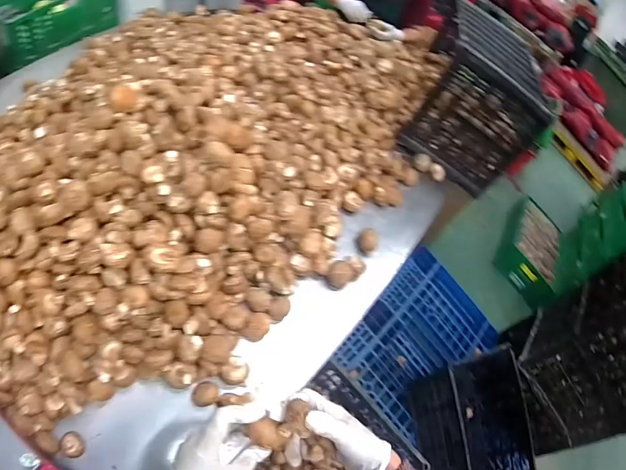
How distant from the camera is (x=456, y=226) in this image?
2264 millimetres

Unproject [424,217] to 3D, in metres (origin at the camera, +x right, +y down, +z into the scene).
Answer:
(0.278, -0.045, 0.956)

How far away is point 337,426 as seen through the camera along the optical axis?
0.368 metres

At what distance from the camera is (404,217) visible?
0.929 m

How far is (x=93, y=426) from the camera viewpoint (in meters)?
0.481

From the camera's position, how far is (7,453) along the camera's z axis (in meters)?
0.333

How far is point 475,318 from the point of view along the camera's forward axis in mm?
1754

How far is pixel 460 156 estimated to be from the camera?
1.025 meters

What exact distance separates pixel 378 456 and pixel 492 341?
5.242ft

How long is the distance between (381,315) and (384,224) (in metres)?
0.744

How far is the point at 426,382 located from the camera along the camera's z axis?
4.508 feet

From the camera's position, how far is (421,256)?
69.09 inches

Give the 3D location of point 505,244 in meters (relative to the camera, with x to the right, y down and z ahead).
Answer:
(1.241, 0.034, 2.302)

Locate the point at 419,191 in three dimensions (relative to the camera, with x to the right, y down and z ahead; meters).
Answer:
(0.290, -0.115, 1.032)

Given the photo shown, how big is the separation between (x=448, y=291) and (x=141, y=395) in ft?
4.947
